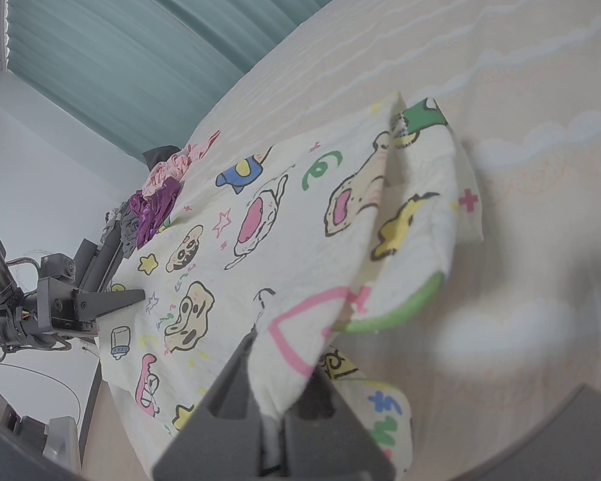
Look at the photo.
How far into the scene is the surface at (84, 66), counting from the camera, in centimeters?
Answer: approx. 102.9 cm
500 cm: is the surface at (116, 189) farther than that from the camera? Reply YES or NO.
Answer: NO
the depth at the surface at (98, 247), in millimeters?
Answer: approx. 1805 mm
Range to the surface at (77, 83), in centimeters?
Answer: approx. 115.6 cm
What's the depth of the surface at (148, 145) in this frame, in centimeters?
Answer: approx. 191.0 cm
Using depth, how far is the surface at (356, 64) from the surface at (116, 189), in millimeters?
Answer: approx. 2680 mm
